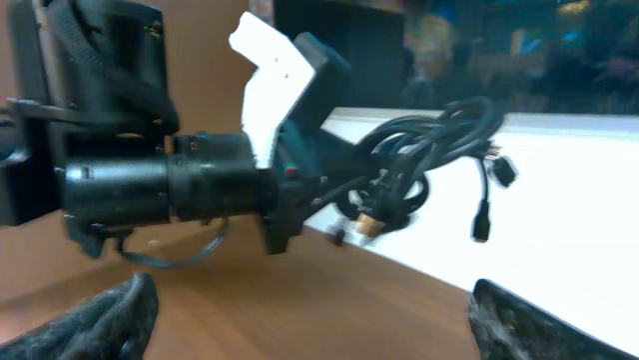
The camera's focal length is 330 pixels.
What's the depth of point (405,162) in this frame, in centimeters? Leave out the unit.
23.1
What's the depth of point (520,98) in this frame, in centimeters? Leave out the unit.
66.7
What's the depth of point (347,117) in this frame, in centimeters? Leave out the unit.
88.7
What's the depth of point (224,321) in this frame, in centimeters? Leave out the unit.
67.2
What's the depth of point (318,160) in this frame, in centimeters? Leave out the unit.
21.3
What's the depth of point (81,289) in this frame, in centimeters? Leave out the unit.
79.6
